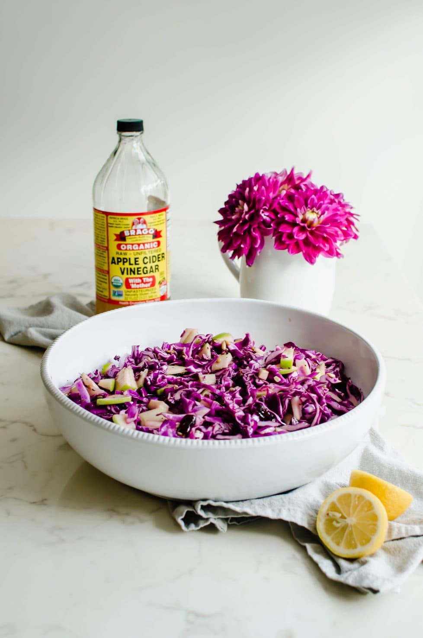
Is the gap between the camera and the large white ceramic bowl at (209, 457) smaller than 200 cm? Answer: Yes
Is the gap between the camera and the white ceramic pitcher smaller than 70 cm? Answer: No
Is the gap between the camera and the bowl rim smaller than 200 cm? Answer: Yes
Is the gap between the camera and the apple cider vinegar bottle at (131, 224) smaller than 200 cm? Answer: Yes
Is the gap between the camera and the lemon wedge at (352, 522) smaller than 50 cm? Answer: No
